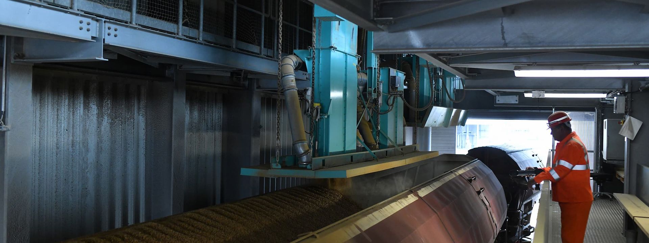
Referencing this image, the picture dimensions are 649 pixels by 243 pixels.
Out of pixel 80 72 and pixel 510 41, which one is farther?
pixel 80 72

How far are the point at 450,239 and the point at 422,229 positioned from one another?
59cm

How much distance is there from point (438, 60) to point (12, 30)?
3766 millimetres

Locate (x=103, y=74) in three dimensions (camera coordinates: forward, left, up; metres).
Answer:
(5.23, 2.47, 0.53)

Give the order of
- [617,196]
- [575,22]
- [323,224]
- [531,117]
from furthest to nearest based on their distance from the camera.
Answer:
[531,117]
[617,196]
[323,224]
[575,22]

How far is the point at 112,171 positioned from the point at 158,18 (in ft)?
6.31

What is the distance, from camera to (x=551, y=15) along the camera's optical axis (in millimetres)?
3443

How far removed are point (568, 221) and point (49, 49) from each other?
5.65 meters

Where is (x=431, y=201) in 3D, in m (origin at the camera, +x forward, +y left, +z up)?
(4.66, -1.07, -0.80)

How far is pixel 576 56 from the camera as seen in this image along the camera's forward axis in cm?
456

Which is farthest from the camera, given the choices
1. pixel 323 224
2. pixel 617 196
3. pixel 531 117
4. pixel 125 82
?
pixel 531 117

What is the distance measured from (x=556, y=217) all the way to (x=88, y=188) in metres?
6.38

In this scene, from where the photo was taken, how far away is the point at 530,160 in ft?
34.9

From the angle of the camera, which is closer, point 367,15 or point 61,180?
point 367,15

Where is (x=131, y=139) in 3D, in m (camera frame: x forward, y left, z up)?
(5.82, 2.40, -0.23)

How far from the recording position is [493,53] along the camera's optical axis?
4.67 m

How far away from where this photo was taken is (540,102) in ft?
42.4

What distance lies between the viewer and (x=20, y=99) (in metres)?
4.08

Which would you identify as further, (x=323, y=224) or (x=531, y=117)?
(x=531, y=117)

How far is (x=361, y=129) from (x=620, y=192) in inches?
301

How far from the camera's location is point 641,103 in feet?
24.7

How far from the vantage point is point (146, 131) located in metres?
6.00

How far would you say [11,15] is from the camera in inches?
126
